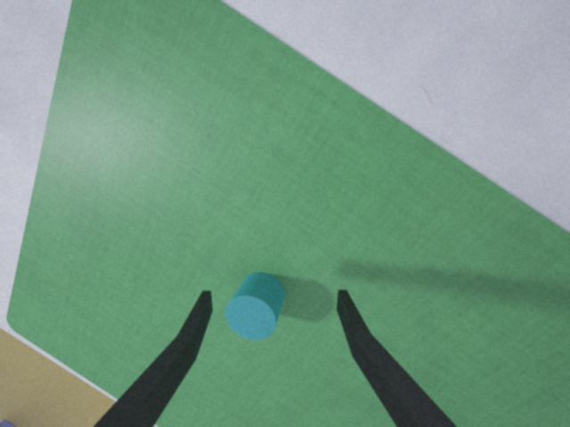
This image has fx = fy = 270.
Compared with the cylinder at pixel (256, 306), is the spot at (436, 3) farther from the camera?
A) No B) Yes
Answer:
A
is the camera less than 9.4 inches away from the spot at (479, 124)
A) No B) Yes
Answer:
B
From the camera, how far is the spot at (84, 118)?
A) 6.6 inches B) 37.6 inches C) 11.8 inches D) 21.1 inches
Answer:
A
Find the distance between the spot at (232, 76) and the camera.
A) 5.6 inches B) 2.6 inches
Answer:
A
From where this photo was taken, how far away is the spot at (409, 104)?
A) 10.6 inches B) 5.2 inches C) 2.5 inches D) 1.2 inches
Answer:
B
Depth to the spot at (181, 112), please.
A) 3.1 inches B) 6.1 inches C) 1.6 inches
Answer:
B
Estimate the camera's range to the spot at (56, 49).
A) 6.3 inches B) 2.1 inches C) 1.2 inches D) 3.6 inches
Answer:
A
